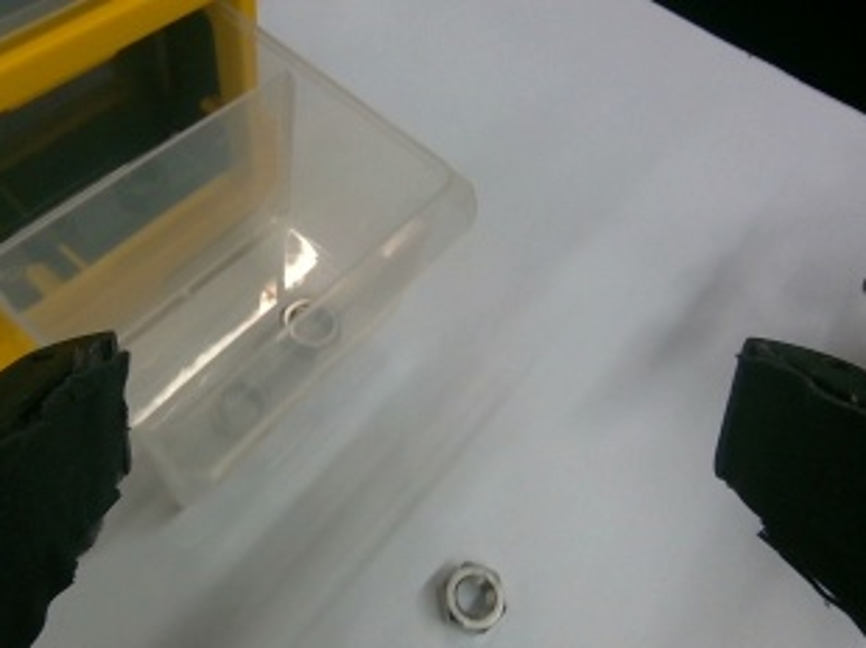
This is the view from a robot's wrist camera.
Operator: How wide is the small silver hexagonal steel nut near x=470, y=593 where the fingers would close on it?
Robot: ~22 mm
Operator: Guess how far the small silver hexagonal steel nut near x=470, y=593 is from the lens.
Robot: ~217 mm
